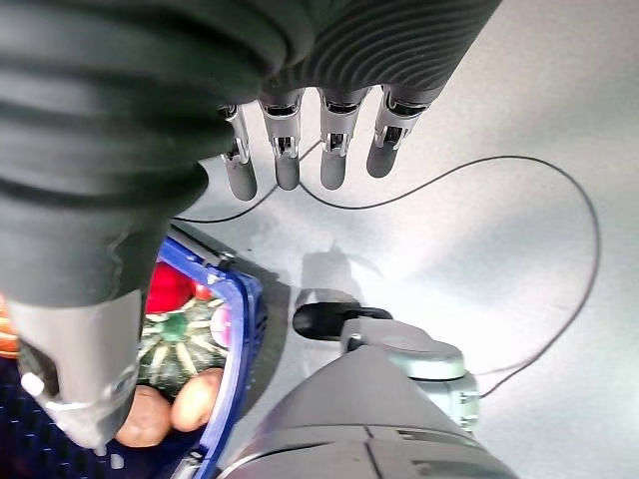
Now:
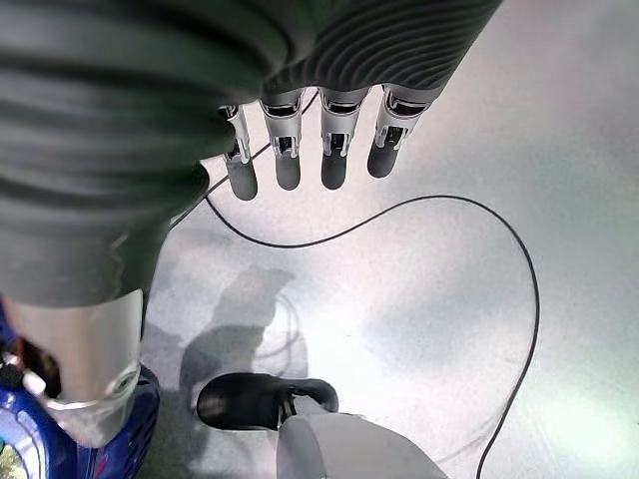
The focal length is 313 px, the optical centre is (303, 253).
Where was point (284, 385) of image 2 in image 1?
[352, 310]
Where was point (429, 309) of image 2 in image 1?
[483, 260]
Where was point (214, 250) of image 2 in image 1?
[298, 212]
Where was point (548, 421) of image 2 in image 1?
[594, 362]
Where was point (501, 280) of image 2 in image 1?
[560, 235]
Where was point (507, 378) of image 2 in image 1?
[555, 322]
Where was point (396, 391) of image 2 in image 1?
[446, 326]
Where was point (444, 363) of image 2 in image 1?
[493, 306]
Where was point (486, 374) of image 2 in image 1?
[534, 318]
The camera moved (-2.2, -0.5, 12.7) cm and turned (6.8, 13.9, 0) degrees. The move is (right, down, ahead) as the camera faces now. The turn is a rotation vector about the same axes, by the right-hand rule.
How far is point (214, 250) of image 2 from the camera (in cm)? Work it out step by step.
In image 1: (298, 212)
Lens distortion: small
Corrected for the turn = (298, 212) rotated by (-6.8, -13.9, 0) degrees = (221, 249)
Disparity in x = 221 - 214 = 7 px, too small to triangulate
Depth: about 50.4 cm
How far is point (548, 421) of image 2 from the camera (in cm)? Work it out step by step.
In image 1: (594, 362)
Lens distortion: small
Corrected for the turn = (594, 362) rotated by (-6.8, -13.9, 0) degrees = (485, 383)
Disparity in x = 485 - 548 = -63 px
Pixels from centre = 485 - 303 = 182 px
Depth = (focal length * move right - pixels from centre * move ahead) / disparity = (313 * (-2.2) - 182 * 12.7) / (-63) = (-688.6 - 2311.4) / (-63) = -3000 / (-63) = 47.6 cm
